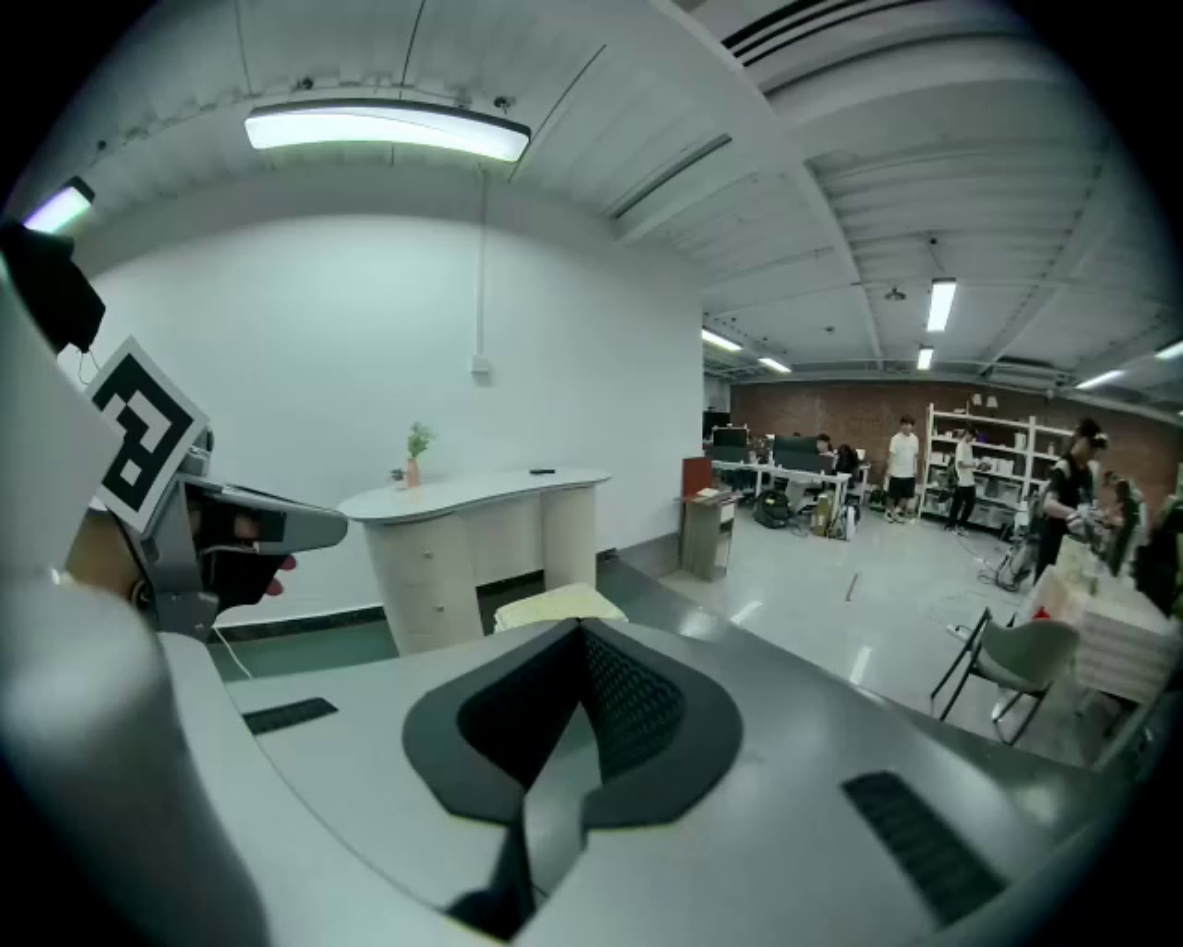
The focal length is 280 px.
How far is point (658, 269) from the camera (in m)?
1.843
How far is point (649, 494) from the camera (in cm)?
213.0
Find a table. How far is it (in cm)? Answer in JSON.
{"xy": [470, 494], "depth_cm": 99.1}
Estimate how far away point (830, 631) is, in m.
1.309
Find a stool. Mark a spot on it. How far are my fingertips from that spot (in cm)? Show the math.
Where the fingertips would meet: at (573, 615), depth ≈ 10.7 cm
Stool: at (553, 605), depth ≈ 87.7 cm
Ahead = object depth − fingertip depth = 87.7 − 10.7 = 77.0 cm
Right of the fingertips ≈ -11.6 cm
Down from the fingertips ≈ 34.8 cm
Distance = √(ahead² + right² + down²) = √(77.0² + (-11.6)² + 34.8²) = 85.3 cm
